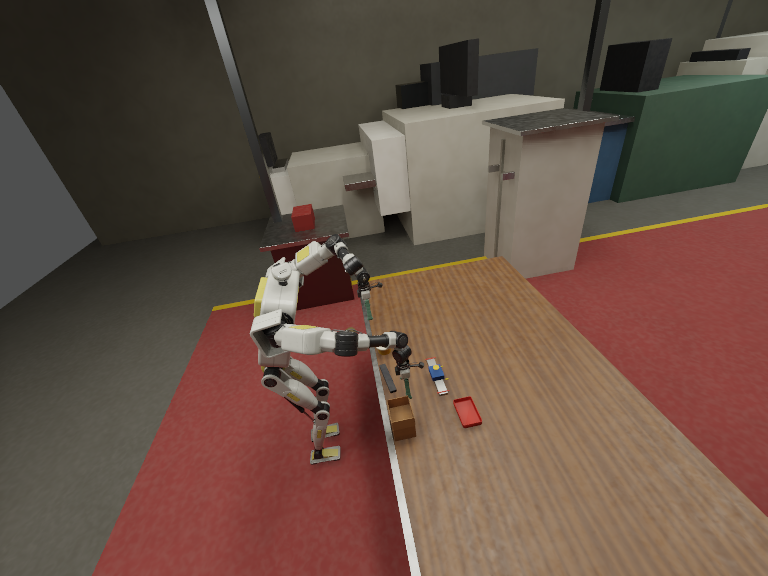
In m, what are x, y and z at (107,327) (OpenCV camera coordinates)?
(-3.585, 0.512, 4.401)

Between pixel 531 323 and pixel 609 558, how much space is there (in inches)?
51.19

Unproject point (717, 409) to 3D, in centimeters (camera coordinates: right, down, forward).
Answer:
(245.1, 89.3, 249.5)

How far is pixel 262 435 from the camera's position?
108.86 inches

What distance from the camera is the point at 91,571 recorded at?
210.7cm

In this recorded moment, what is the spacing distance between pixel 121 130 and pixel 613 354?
26.516 ft

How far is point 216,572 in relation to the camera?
2.017 metres

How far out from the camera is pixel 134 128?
19.788ft

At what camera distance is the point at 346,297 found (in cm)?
421.5

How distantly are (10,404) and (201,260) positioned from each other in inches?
116.80

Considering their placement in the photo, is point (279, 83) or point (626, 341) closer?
point (626, 341)

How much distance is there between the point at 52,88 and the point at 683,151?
10.302 m

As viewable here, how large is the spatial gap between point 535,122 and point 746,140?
4883 millimetres

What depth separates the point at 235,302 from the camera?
4543 millimetres

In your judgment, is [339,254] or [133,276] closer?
[339,254]

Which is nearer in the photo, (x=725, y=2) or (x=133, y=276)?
(x=133, y=276)

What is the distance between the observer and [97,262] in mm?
6279

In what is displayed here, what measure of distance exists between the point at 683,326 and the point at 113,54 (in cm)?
859.5

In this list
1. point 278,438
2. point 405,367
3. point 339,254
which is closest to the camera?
point 405,367

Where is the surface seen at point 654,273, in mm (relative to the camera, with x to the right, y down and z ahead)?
(3164, -170, 3969)

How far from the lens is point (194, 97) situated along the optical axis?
593.4 centimetres

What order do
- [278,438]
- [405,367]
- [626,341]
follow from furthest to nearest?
[626,341] > [278,438] > [405,367]

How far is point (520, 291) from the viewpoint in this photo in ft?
8.465
